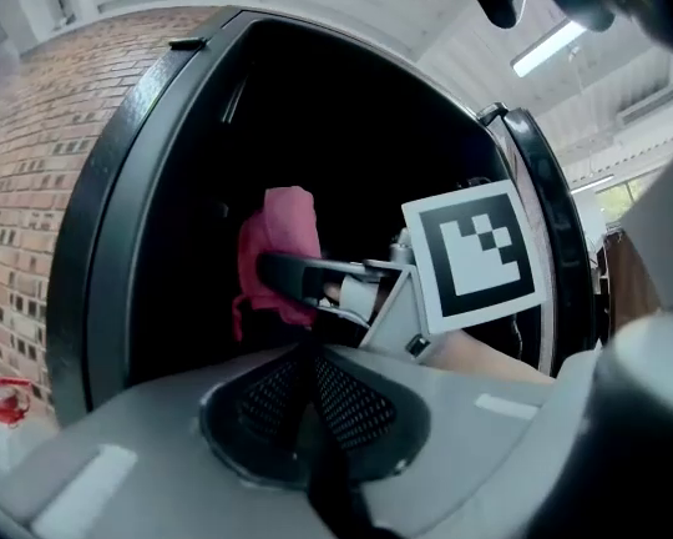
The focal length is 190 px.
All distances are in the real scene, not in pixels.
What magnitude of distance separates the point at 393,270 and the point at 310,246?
0.277ft

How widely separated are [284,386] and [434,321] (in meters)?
0.08

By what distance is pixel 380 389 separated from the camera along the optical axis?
0.07 m

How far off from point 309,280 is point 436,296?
0.291 ft

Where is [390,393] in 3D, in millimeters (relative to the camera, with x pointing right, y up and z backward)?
(21, -46, -64)

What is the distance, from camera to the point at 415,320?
9.6cm

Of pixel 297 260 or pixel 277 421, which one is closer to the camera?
pixel 277 421

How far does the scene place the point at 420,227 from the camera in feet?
0.30

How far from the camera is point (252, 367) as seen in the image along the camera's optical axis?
2.79 inches

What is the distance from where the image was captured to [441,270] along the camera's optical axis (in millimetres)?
86

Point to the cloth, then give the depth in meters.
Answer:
[281,250], 0.160 meters

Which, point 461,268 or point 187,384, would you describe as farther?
point 461,268

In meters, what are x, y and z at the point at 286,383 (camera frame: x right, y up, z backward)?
(-0.026, -0.063, -0.093)

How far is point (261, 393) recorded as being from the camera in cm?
7.2

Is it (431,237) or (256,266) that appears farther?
(256,266)

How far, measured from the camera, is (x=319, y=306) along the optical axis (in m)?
0.14

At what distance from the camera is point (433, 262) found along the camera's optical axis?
0.288 feet
